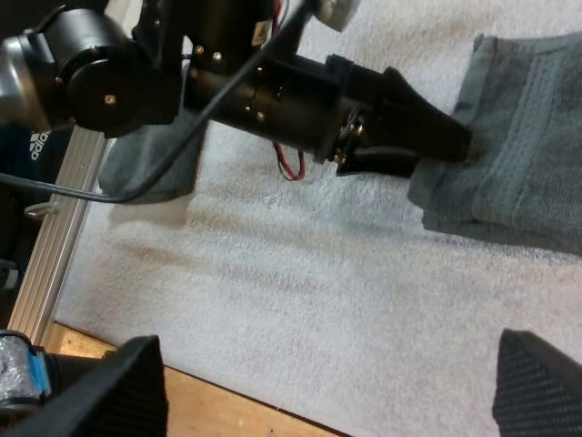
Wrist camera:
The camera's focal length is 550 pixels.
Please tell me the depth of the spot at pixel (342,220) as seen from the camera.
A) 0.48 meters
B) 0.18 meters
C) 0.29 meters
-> A
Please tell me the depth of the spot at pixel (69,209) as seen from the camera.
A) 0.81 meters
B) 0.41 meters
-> A
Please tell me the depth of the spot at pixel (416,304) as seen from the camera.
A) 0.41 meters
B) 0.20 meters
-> A
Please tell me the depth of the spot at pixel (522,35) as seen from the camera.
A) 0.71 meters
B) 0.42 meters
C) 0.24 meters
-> B
